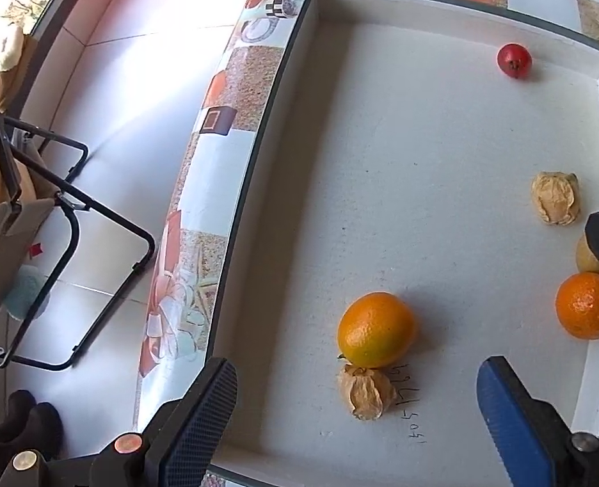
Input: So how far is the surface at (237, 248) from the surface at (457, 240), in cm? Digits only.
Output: 11.6
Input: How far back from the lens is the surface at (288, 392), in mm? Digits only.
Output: 202
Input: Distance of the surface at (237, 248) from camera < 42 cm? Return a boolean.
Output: true
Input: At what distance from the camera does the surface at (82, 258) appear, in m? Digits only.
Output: 0.916
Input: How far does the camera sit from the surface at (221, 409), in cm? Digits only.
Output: 10.2
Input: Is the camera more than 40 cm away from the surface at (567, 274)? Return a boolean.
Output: false
